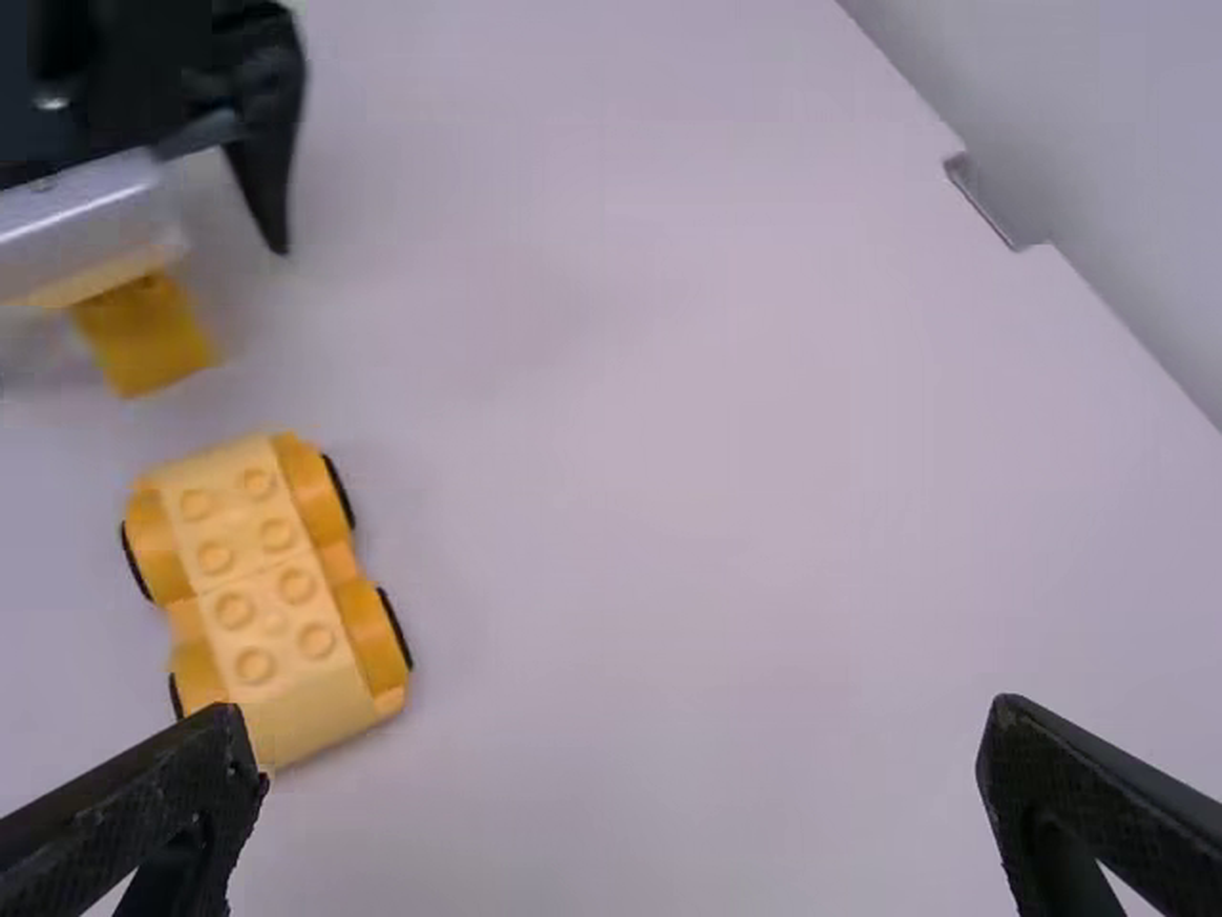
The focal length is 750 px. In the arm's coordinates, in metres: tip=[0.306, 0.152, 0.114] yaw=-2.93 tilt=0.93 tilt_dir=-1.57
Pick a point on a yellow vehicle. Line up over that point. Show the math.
Yellow vehicle: pixel (287, 635)
Spot straight below the gripper: (489, 795)
Error right in the picture ≈ -0.059 m
Error up in the picture ≈ 0.037 m
Picture right, in the arm's axes = (cos(yaw), sin(yaw)) = (cos(-2.93), sin(-2.93)) = (-0.978, -0.210)
Picture up, in the arm's axes = (-sin(yaw), cos(yaw)) = (0.210, -0.978)
Move = error right × picture right + error up × picture up = -0.059 × (-0.978, -0.210) + 0.037 × (0.210, -0.978) = (0.065, -0.024) m
Target = tip + move = (0.306, 0.152) + (0.065, -0.024) = (0.371, 0.128) m
Length of the move = √(0.065² + (-0.024)²) = 0.069 m
Lined up before the move (within 0.02 m)? 0.069 ≥ 0.02, so no
